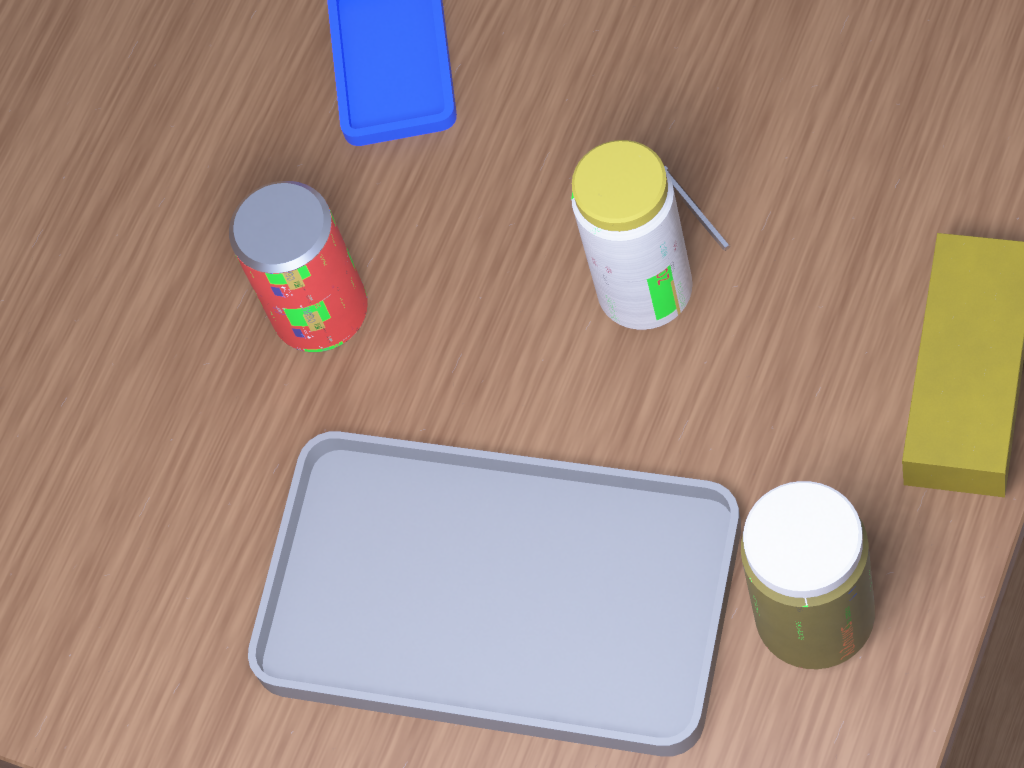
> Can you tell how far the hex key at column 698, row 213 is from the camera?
Around 181 cm
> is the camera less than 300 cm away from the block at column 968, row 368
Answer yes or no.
Yes
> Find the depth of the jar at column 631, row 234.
Around 167 cm
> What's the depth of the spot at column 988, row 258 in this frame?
Around 173 cm
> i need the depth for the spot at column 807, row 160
Around 182 cm
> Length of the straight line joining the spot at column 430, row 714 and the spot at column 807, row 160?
Around 45 cm
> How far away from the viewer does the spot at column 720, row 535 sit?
Around 171 cm
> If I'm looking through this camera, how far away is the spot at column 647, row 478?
Around 172 cm
